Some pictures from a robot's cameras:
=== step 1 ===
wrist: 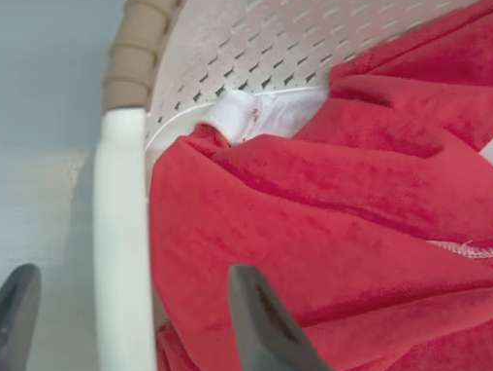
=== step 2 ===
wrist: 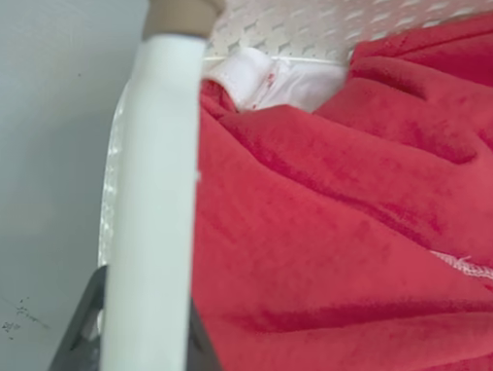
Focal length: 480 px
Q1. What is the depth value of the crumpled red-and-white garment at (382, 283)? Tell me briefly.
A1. About 17.2 centimetres.

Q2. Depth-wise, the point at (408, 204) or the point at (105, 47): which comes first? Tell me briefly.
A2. Looks like the point at (408, 204).

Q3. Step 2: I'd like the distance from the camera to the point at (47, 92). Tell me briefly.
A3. 34.5 centimetres, roughly.

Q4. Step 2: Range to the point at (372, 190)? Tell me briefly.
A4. I'd say 18.1 centimetres.

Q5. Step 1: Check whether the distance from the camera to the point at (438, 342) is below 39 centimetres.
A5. Yes.

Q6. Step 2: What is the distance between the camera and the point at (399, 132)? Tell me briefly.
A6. Depth: 20.1 centimetres.

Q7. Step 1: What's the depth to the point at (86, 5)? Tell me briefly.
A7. 25.0 centimetres or so.

